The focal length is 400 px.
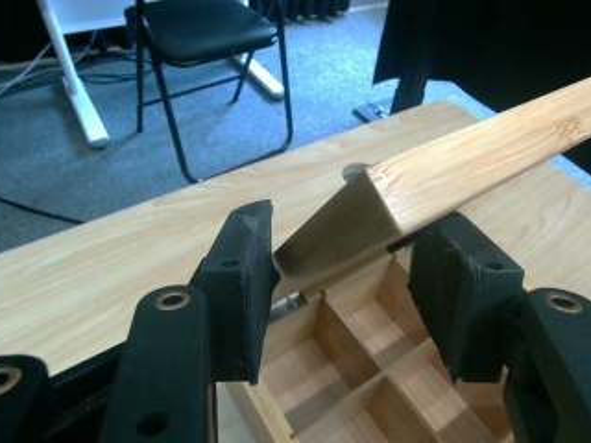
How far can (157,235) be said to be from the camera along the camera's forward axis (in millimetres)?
411

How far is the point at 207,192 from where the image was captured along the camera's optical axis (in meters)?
0.457

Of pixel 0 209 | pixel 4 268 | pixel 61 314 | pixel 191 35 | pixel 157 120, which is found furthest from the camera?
pixel 157 120

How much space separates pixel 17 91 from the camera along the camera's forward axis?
5.284ft

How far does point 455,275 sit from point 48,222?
1328 millimetres

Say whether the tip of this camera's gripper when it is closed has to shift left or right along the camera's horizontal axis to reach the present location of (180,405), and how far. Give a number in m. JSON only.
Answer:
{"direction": "left", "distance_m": 0.027}

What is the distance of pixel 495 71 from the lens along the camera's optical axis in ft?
4.279

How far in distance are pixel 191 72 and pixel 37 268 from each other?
155.9 cm

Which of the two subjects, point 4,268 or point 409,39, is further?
point 409,39

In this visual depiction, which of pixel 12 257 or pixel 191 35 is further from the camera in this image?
pixel 191 35

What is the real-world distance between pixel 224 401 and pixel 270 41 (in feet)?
3.632

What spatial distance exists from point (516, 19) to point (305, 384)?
131.8 centimetres

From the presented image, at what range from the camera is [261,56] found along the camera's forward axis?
1.924 metres

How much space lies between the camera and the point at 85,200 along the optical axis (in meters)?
1.242

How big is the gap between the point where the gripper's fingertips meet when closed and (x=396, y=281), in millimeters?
237

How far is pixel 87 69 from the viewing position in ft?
5.743

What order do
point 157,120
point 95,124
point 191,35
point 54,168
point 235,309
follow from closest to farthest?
point 235,309 < point 191,35 < point 54,168 < point 95,124 < point 157,120

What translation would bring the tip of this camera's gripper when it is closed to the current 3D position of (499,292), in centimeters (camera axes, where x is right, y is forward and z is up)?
(2.4, -4.1, -0.5)

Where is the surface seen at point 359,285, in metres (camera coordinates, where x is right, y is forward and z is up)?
(0.051, 0.318, -0.051)

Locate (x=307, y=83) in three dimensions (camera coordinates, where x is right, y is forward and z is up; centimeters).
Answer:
(5.5, 180.8, 62.1)

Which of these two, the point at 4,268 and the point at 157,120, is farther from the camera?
the point at 157,120

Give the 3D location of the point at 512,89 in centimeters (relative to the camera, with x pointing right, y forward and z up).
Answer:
(69.9, 126.4, 42.5)

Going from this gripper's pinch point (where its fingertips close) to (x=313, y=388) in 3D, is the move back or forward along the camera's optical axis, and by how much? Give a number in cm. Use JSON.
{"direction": "forward", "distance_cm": 19.7}

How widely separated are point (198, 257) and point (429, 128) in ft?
1.245

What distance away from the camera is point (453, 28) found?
137.9cm

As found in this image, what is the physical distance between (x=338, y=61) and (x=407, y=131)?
5.108 feet

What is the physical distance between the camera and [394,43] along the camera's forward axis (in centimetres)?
146.3
